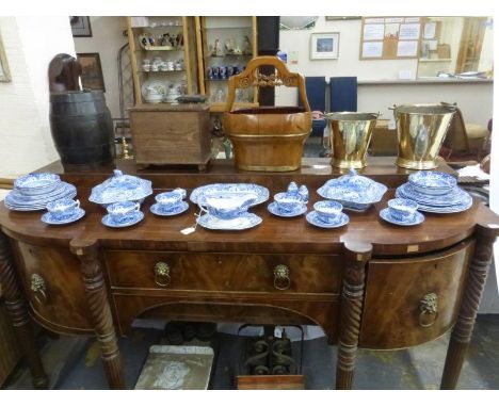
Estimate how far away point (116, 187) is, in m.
1.060
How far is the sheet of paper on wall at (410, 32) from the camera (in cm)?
444.9
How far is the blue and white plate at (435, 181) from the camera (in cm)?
102.4
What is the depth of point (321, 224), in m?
0.934
